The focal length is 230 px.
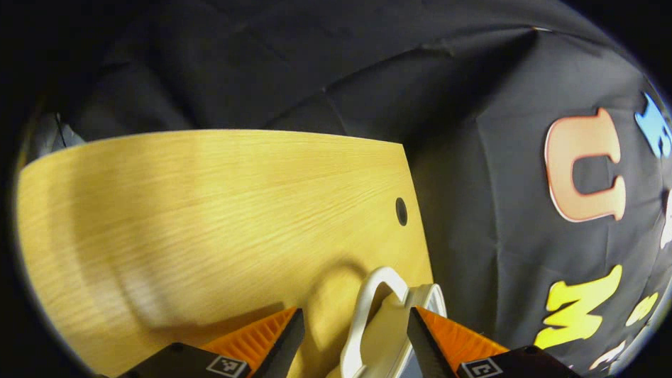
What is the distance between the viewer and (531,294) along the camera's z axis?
1.116 ft

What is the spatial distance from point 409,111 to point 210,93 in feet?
1.462

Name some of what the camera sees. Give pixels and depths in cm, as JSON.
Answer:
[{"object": "wooden table", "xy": [194, 228], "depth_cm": 9.9}]

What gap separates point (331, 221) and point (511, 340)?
723mm

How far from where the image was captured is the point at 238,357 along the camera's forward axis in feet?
0.209

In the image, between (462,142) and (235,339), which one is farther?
(462,142)

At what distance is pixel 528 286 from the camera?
34.6 centimetres

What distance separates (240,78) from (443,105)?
42.9 cm

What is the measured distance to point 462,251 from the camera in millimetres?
434

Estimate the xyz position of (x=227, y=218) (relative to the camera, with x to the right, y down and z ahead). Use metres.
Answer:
(-0.063, 0.017, 0.118)

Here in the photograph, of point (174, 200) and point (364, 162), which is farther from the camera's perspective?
point (364, 162)

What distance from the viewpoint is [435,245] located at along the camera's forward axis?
470 millimetres

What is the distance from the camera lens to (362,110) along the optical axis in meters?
0.494

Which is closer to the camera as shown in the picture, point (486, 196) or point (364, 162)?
point (364, 162)

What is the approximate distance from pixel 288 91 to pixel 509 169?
0.501 m

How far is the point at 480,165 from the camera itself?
38.4 centimetres

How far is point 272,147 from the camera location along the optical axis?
161 mm

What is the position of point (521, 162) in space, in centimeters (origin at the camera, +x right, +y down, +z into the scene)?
(36.6, -7.6, 33.6)
